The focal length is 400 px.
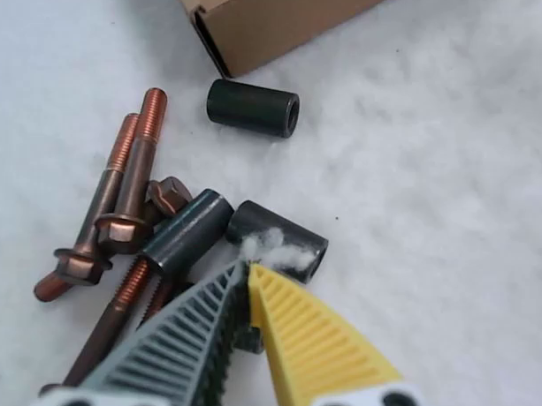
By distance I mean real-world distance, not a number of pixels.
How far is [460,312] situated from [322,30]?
0.439 feet

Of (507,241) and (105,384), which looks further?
(507,241)

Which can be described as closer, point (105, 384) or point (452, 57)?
point (105, 384)

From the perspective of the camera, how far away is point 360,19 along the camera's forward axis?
0.18 metres

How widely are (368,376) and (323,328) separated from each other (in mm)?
18

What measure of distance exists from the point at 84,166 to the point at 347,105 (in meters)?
0.13

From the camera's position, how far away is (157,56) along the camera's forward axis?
199 mm

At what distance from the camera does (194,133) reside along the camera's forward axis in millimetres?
186

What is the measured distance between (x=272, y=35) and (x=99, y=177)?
0.10 meters

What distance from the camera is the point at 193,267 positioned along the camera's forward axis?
0.17 metres

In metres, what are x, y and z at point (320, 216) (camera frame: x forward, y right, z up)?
(0.165, 0.021, -0.006)

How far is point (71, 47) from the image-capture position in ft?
0.70

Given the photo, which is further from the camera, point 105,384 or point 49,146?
point 49,146

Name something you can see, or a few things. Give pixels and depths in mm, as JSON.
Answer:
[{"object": "cardboard box", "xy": [271, 18], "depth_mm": 169}]

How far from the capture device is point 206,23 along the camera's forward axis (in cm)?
15.9

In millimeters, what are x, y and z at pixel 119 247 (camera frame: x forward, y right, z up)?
(158, -60, -18)

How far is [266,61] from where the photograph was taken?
0.618 feet

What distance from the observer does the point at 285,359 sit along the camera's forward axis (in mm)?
92
